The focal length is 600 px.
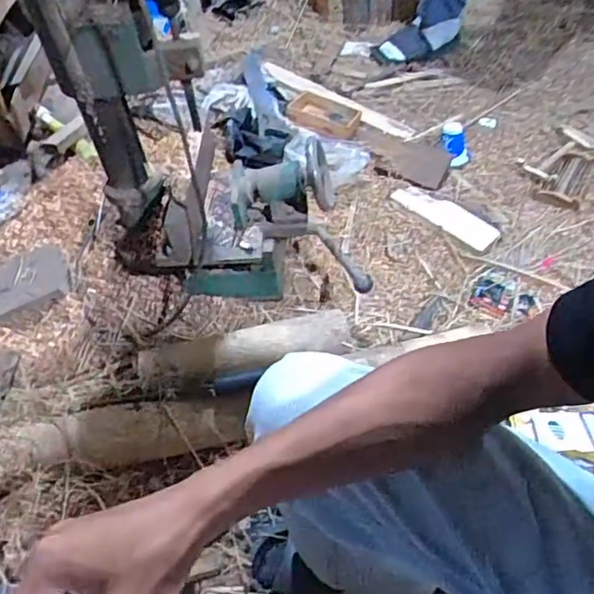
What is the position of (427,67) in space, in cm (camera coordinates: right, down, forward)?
(37.1, -65.2, 170.4)

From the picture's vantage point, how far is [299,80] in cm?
154.6

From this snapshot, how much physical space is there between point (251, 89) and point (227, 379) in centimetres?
80.7

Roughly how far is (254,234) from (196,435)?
31.9 cm

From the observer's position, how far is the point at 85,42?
0.734 m

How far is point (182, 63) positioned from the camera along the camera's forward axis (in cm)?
79.4

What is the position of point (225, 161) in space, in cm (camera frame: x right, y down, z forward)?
(-14.7, -28.1, 124.3)

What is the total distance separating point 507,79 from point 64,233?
126.2cm

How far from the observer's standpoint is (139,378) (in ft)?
2.759

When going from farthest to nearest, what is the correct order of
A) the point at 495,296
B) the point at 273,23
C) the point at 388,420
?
the point at 273,23 → the point at 495,296 → the point at 388,420

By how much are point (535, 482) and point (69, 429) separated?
1.946 ft

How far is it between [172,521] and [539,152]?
51.24 inches

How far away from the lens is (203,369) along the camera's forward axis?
2.800ft

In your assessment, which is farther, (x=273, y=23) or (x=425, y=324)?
(x=273, y=23)

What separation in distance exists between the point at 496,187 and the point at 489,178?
1.59 inches

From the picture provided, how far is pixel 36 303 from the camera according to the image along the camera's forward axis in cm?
103.4

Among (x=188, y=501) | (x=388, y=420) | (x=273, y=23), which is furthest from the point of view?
(x=273, y=23)

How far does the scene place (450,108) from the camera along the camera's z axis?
5.096ft

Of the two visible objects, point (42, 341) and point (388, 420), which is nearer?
point (388, 420)

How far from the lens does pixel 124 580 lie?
305mm

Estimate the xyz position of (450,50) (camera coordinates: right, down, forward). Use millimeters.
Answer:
(455, -729, 1774)

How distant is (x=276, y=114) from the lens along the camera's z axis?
1.349m

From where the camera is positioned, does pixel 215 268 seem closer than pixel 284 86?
Yes
